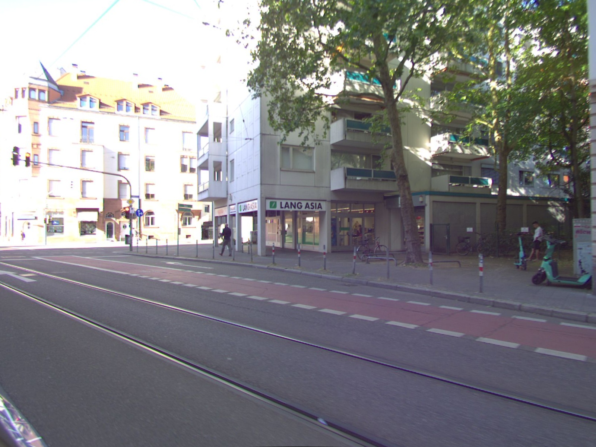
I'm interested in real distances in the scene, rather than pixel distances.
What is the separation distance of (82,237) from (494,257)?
4468 centimetres

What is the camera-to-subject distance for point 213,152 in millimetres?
26678

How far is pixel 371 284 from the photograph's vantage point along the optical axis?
35.8ft

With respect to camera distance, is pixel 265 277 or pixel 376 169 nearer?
pixel 265 277

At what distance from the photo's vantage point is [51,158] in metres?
43.8

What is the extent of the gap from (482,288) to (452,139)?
18.2 meters

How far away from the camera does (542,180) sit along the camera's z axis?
31.4m

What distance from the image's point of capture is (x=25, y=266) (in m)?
15.7

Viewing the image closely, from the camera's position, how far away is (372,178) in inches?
870

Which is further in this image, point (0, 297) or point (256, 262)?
point (256, 262)

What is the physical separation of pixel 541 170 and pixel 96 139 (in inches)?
1885

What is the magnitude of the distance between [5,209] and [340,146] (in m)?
46.4

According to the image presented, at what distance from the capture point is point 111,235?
153 feet

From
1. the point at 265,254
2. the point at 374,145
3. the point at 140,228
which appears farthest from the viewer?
the point at 140,228

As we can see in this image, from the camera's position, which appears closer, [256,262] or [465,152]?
[256,262]

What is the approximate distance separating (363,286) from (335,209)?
15911mm

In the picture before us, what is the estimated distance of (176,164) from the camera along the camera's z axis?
48769 mm

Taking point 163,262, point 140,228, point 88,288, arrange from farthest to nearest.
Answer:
point 140,228
point 163,262
point 88,288

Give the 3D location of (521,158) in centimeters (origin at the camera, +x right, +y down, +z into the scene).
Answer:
(1497, -422, 2483)

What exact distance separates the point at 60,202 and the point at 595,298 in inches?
1965

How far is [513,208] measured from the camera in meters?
23.7

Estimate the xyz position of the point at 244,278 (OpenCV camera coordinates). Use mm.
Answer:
(-1732, 1748, 12216)

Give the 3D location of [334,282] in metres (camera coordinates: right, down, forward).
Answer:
(1.14, 1.78, 11.48)
